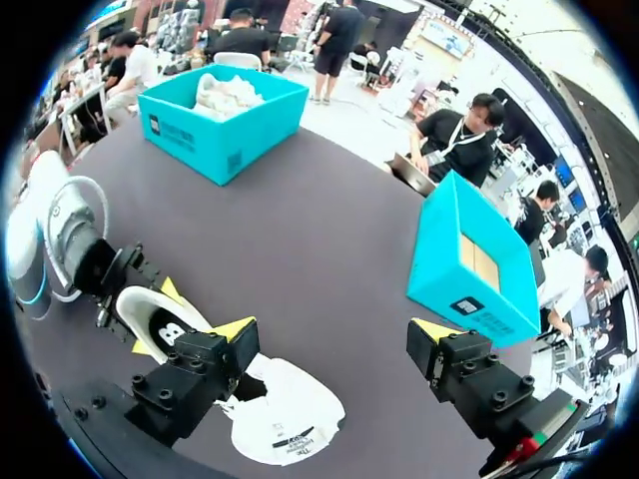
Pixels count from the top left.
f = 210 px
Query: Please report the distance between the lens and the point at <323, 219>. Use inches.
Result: The point at <323, 219> sits about 15.8 in away.
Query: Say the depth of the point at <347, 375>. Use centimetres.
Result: Close to 27.1 cm.
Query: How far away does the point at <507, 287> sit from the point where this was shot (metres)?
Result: Depth: 0.475 m.
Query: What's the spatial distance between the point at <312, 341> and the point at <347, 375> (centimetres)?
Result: The distance is about 7.7 cm.
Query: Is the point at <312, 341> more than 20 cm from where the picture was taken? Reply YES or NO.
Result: YES
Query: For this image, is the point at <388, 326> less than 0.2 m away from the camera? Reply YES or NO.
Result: NO
